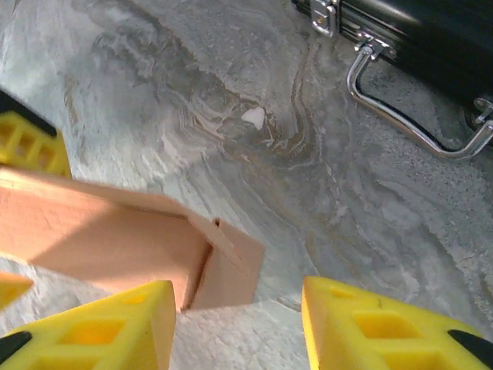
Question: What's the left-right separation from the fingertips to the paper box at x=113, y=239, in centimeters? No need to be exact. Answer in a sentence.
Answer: To line the gripper up with the paper box at x=113, y=239, it needs to move 6 cm to the left.

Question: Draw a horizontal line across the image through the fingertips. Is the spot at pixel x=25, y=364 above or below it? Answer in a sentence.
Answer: The spot at pixel x=25, y=364 appears below the fingertips in the image.

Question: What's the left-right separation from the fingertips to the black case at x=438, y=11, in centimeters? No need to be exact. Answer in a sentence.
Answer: To line the gripper up with the black case at x=438, y=11, it needs to move 12 cm to the right.

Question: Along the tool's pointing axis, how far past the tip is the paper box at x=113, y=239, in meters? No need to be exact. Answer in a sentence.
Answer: Moving straight along its axis, the tool tip reaches the level of the paper box at x=113, y=239 after 0.06 m.

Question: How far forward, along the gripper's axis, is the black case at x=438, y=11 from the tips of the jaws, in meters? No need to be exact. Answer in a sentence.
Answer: Looking down the gripper's axis, the fingertips are behind the black case at x=438, y=11 by 0.16 m.

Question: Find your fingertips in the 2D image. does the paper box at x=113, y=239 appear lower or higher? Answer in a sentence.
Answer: In the 2D image, the paper box at x=113, y=239 appears higher than the fingertips.

